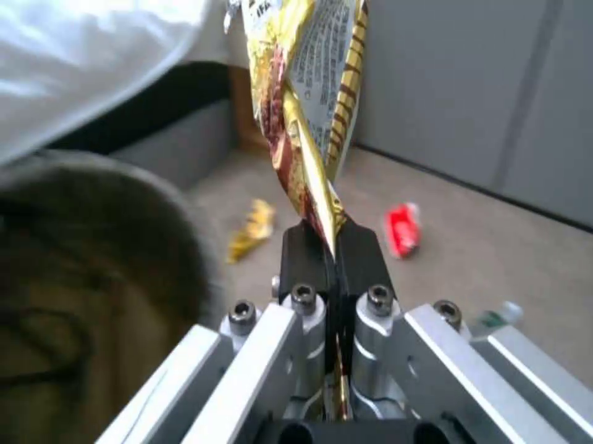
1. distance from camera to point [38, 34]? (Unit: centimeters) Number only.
63.6
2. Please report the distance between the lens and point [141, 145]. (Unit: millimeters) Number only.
916
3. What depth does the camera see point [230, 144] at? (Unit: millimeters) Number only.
1212
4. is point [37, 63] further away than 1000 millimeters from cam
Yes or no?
No.
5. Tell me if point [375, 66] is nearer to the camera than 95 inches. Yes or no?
Yes.
